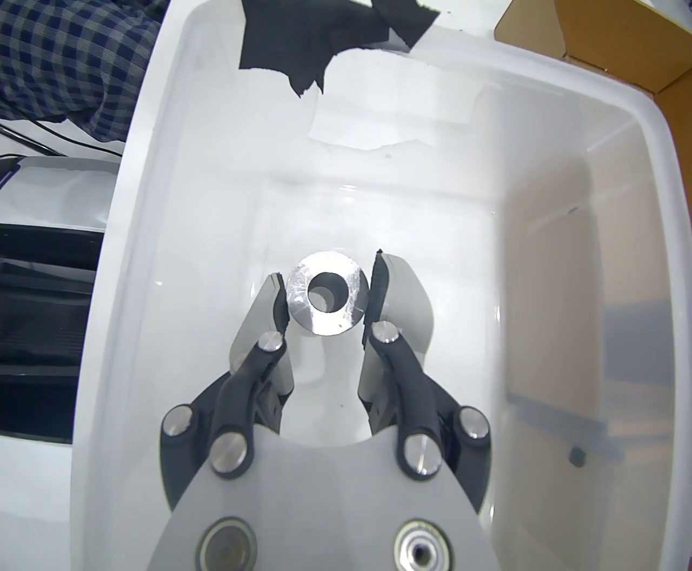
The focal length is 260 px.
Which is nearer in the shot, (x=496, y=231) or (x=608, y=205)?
(x=608, y=205)

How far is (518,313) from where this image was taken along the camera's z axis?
0.16 m

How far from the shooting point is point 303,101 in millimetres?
116

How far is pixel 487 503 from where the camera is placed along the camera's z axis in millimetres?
152

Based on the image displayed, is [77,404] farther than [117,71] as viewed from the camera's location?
No

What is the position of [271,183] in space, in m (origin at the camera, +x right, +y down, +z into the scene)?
(-0.044, -0.060, 0.174)

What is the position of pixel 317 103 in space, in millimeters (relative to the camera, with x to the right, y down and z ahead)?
(-8, -78, 117)

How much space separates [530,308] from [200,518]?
0.593ft

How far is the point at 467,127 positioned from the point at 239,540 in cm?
16.6

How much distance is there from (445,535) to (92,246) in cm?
54.7

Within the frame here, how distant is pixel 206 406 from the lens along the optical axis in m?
0.07

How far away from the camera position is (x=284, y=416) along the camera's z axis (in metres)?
0.15

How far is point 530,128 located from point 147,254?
16.8 centimetres

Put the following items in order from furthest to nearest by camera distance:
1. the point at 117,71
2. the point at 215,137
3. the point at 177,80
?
the point at 117,71 > the point at 215,137 > the point at 177,80

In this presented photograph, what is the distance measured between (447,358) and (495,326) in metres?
0.04

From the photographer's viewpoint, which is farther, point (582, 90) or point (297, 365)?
point (297, 365)

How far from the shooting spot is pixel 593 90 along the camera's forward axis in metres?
0.09

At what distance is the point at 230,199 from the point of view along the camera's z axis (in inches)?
5.77

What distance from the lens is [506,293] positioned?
0.17 meters

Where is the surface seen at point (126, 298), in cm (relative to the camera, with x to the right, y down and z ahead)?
(-5.4, 0.7, 6.5)

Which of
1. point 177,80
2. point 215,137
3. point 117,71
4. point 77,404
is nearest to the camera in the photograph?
point 177,80

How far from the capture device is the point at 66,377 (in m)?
0.40

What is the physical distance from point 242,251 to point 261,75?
95 mm
